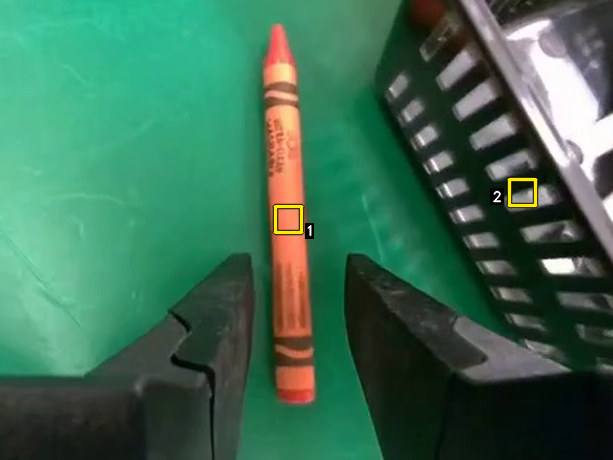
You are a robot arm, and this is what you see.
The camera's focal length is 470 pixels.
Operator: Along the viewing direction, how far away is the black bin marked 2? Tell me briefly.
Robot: That's 8.3 cm.
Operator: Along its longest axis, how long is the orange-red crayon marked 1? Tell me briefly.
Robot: Roughly 9.2 cm at its longest.
